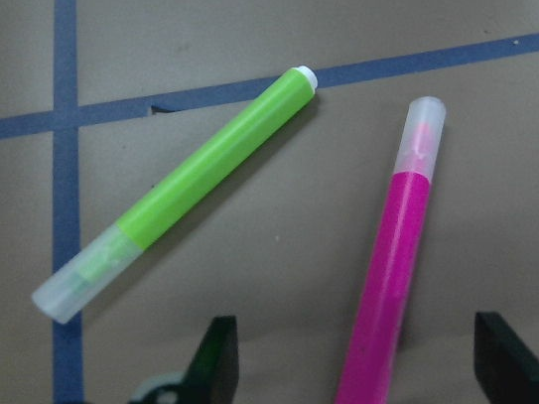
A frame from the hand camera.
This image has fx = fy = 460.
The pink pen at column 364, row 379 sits 1.5 centimetres from the gripper's fingertips.
